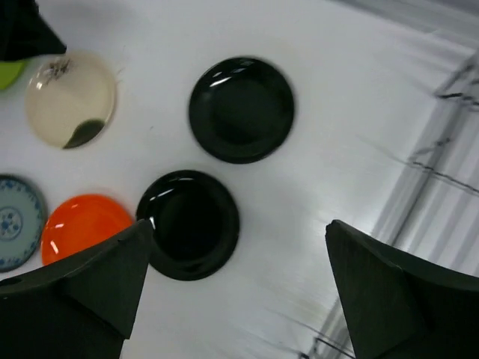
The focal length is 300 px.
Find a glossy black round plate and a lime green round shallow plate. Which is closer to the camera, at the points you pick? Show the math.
Glossy black round plate: pixel (242, 101), depth ≈ 40.4 cm
Lime green round shallow plate: pixel (13, 71), depth ≈ 46.1 cm
Depths: 40.4 < 46.1
Answer: glossy black round plate
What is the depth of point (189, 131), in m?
0.419
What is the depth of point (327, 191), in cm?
38.4
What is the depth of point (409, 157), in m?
0.372
